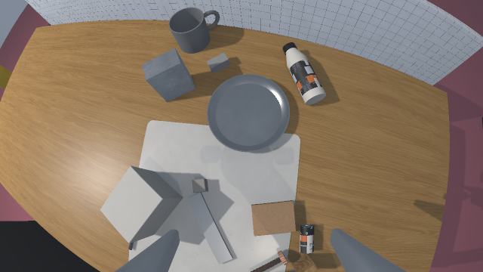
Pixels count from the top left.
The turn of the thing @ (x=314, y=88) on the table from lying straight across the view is 71°.
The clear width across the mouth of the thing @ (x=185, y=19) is 74 millimeters.
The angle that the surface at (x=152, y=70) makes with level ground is 1°.
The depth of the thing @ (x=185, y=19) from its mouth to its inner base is 75 millimeters.
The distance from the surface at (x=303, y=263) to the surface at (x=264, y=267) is 70 millimeters.
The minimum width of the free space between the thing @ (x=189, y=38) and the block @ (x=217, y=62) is 51 millimeters.
